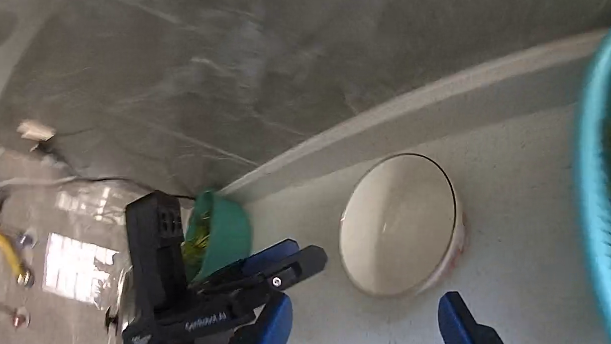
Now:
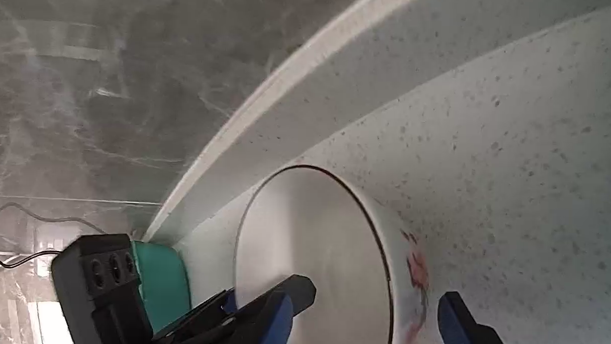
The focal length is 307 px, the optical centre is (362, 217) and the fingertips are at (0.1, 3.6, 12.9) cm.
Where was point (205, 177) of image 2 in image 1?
[320, 151]
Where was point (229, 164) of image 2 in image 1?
[344, 146]
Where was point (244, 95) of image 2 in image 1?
[375, 103]
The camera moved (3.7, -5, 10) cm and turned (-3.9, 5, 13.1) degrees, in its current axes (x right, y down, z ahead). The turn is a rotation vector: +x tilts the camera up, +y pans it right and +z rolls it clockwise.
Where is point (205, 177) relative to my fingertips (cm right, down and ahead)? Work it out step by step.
Match in image 1: (320, 151)
Lens distortion: too large to triangulate
Estimated depth ≈ 23.6 cm
Right of the camera ≈ -13.4 cm
Down from the camera ≈ -3.4 cm
Offset = (right, down, depth) − fingertips = (-13.4, -3.4, 23.6) − (0.1, 3.6, 12.9) = (-13.5, -7.0, 10.7) cm
Between the fingers? no
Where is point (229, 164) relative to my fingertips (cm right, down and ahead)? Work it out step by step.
Match in image 1: (344, 146)
Lens distortion: too large to triangulate
Estimated depth ≈ 21.8 cm
Right of the camera ≈ -10.3 cm
Down from the camera ≈ -4.1 cm
Offset = (right, down, depth) − fingertips = (-10.3, -4.1, 21.8) − (0.1, 3.6, 12.9) = (-10.4, -7.7, 8.9) cm
Between the fingers? no
